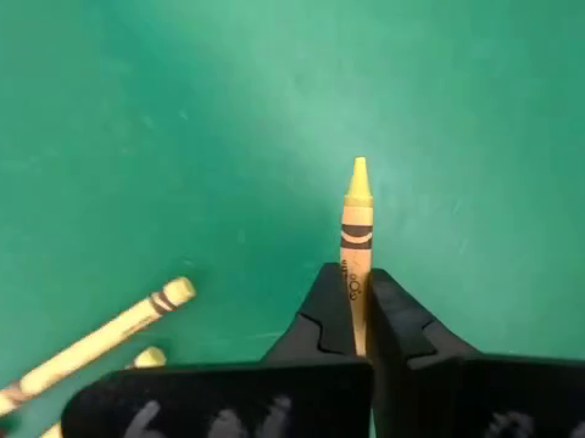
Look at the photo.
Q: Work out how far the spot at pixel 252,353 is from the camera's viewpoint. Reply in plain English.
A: 15.4 cm, roughly.
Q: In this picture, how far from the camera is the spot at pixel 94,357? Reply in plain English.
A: Close to 15.2 cm.
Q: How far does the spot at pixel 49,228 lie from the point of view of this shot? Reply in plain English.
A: The depth is 15.9 cm.
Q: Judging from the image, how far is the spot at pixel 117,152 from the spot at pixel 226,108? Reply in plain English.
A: ~4.6 cm
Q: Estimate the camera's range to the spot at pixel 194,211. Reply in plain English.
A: About 15.8 cm from the camera.
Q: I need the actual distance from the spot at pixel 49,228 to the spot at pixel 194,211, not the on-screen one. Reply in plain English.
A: Best guess: 5.6 cm.
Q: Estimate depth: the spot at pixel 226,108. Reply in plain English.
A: Roughly 16.0 cm.
